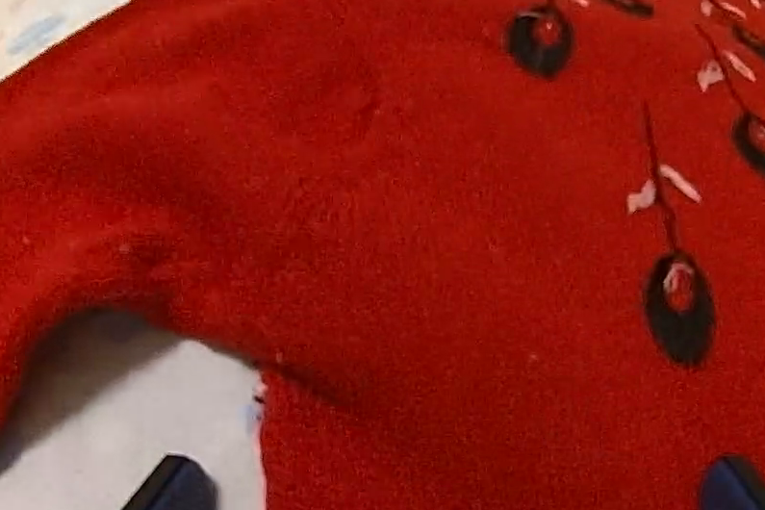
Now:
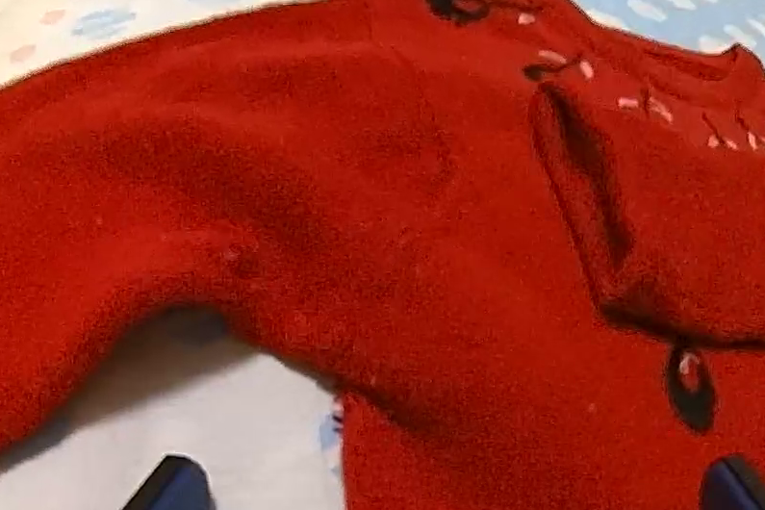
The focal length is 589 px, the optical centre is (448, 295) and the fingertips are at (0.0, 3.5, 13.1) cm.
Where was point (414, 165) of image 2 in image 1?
[335, 104]
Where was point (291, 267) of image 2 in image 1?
[206, 245]
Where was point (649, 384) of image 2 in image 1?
[625, 312]
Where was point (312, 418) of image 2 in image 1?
[237, 403]
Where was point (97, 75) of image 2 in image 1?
[25, 90]
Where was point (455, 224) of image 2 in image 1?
[384, 161]
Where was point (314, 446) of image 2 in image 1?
[240, 435]
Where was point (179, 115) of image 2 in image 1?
[97, 110]
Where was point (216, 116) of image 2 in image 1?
[132, 101]
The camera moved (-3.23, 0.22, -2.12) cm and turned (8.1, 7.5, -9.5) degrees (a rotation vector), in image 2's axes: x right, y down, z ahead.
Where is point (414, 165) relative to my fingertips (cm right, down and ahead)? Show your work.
Match in image 1: (335, 104)
Lens distortion: small
With the camera's turn undone = (335, 104) rotated by (-8.1, -7.5, 9.5) degrees = (285, 166)
Shift in x = 285 - 414 = -129 px
Pixels from centre = 285 - 448 = -163 px
Depth = (focal length * move right - pixels from centre * move ahead) / shift = (589 * (-3.23) - (-163) * (-2.12)) / (-129) = (-1902.47 - 345.56) / (-129) = -2248.03 / (-129) = 17.4 cm
Right of the camera = (x - centre x) * depth / focal length = (414 - 448) * 17.4 / 589 = -1.0 cm
Down from the camera = (y - centre y) * depth / focal length = (165 - 295) * 17.4 / 589 = -3.8 cm
From the fingertips = (right, down, depth) - fingertips = (-1.0, -3.8, 17.4) - (0.0, 3.5, 13.1) = (-1.0, -7.3, 4.3) cm
Between the fingers? no
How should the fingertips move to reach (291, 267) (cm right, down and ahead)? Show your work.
Match in image 1: (206, 245)
Lens distortion: large, but it has little effect on this depth
With the camera's turn undone = (206, 245) rotated by (-8.1, -7.5, 9.5) degrees = (118, 279)
Shift in x = 118 - 291 = -173 px
Pixels from centre = 118 - 448 = -330 px
Depth = (focal length * move right - pixels from centre * move ahead) / shift = (589 * (-3.23) - (-330) * (-2.12)) / (-173) = (-1902.47 - 699.6) / (-173) = -2602.07 / (-173) = 15.0 cm
Right of the camera = (x - centre x) * depth / focal length = (291 - 448) * 15.0 / 589 = -4.0 cm
Down from the camera = (y - centre y) * depth / focal length = (267 - 295) * 15.0 / 589 = -0.7 cm
From the fingertips = (right, down, depth) - fingertips = (-4.0, -0.7, 15.0) - (0.0, 3.5, 13.1) = (-4.0, -4.2, 1.9) cm
Between the fingers? no
